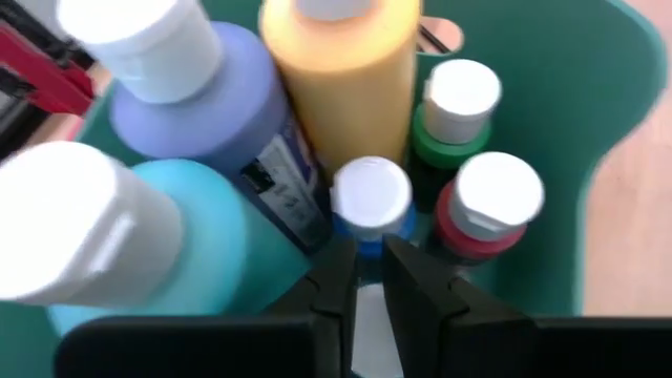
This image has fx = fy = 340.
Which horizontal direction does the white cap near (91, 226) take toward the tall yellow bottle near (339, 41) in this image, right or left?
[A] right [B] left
[A] right
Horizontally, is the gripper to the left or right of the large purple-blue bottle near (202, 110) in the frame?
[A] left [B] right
[B] right
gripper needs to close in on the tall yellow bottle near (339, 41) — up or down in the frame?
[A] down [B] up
[B] up
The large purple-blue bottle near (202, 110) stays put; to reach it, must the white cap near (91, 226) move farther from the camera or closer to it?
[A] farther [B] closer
[A] farther
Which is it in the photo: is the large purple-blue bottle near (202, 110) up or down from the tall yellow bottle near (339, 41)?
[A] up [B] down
[B] down
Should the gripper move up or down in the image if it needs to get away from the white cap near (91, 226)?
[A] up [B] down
[B] down
